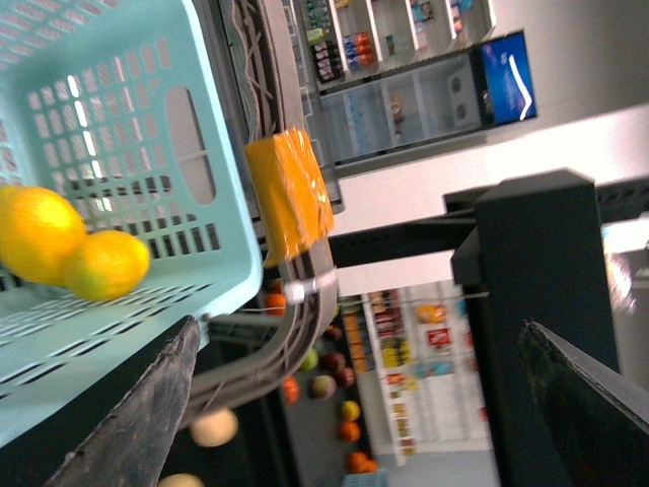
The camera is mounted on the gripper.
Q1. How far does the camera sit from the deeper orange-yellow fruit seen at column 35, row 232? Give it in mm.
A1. ~308 mm

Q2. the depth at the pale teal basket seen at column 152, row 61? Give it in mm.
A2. ~353 mm

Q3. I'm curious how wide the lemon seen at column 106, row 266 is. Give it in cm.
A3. ~5.3 cm

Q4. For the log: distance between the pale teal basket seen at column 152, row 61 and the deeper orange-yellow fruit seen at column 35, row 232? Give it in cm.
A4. ~17.4 cm

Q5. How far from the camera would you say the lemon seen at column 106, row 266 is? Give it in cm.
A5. ~31.8 cm

